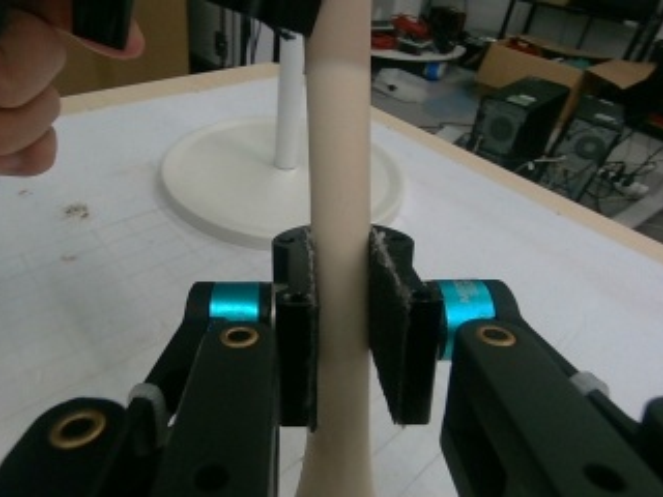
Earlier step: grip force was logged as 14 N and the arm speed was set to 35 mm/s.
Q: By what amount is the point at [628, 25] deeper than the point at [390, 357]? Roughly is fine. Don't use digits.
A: Two hundred fifty centimetres.
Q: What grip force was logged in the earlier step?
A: 14 N
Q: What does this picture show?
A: A black two-jawed gripper is around an upright pale beige rod-like object over a white tabletop, with a round white base on the table, part of a hand at the left and cluttered equipment behind.
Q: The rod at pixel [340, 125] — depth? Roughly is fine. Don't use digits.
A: Nine centimetres.
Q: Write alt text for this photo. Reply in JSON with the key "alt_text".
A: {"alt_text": "A black robotic gripper with blue metallic joints around a smooth, pale beige rod-shaped object above a white table in a cluttered workshop"}
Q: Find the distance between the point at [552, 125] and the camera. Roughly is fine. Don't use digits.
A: One hundred seventy-five centimetres.
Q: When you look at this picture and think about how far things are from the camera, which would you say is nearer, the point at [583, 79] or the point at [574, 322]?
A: The point at [574, 322].
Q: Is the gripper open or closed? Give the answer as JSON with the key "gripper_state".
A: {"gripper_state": "closed on an object"}
